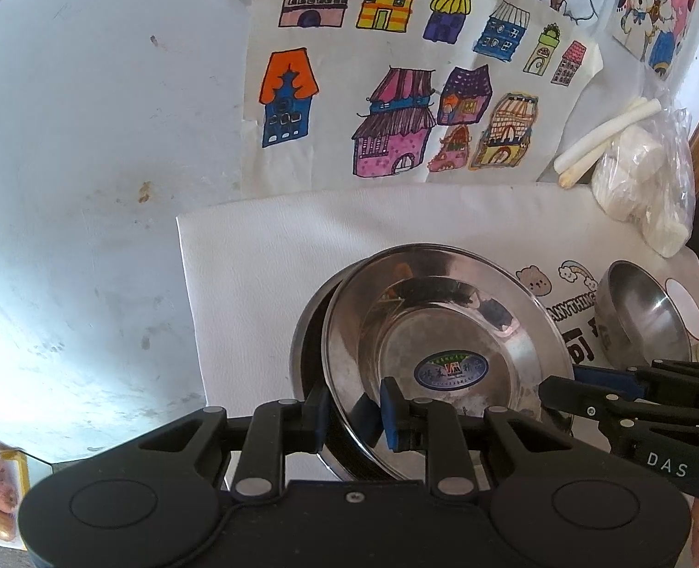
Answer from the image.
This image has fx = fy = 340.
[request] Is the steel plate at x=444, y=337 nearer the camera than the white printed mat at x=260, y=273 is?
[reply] yes
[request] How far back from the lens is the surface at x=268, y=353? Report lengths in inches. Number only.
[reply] 7.9
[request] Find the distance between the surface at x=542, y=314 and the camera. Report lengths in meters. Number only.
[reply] 0.197
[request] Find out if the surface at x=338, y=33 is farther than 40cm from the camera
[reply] no
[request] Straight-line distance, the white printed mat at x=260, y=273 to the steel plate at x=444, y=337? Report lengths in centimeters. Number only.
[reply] 13.0
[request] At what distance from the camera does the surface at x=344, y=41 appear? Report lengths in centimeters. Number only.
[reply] 20.1
